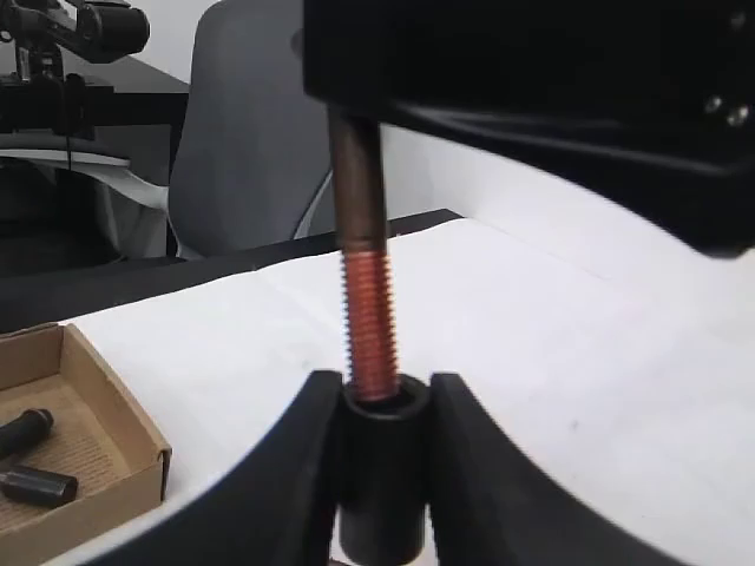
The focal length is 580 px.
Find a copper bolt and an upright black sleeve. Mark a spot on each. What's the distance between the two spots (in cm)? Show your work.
Copper bolt: pixel (367, 294), depth ~ 10.0 cm
Upright black sleeve: pixel (383, 485), depth ~ 10.1 cm
Difference across the image ~ 3.3 cm
Depth difference = 10.1 - 10.0 = 0.1 cm
Distance = sqrt(difference across the image**2 + depth difference**2) = sqrt(3.3**2 + 0.1**2) = 3.3 cm
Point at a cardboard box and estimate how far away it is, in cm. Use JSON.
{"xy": [112, 414], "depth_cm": 37.3}
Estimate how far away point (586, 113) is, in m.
0.092
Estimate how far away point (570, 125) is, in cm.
9.2
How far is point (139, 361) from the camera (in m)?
0.453
